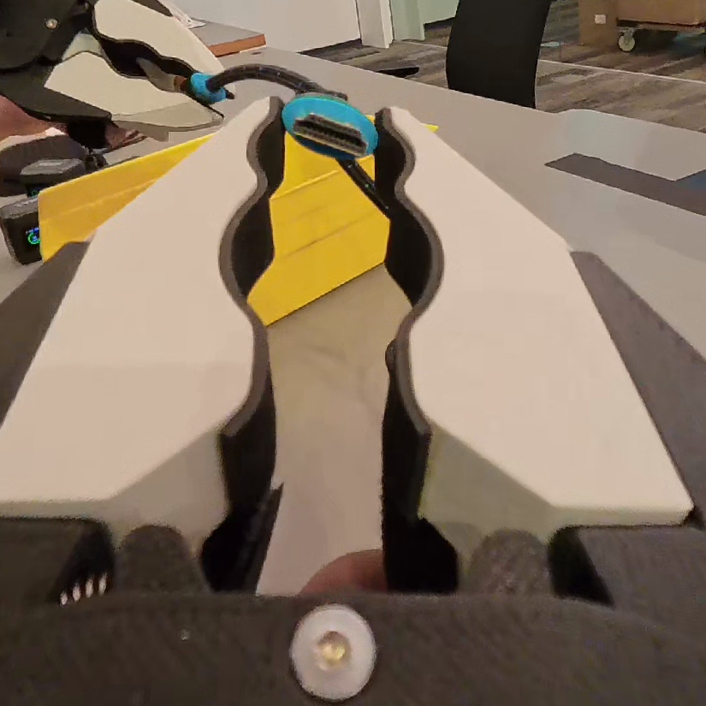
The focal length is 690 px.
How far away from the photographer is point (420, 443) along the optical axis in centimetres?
7.5

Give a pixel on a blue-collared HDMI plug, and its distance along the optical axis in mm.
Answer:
(329,131), 131 mm

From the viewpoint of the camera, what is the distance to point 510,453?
73 mm

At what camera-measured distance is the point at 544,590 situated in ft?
0.21

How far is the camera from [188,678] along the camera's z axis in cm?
5.5

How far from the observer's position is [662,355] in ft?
0.27

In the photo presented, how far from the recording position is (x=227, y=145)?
11.1 centimetres

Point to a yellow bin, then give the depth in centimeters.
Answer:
[309, 240], 51.7 centimeters

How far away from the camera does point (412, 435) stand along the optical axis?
76 mm
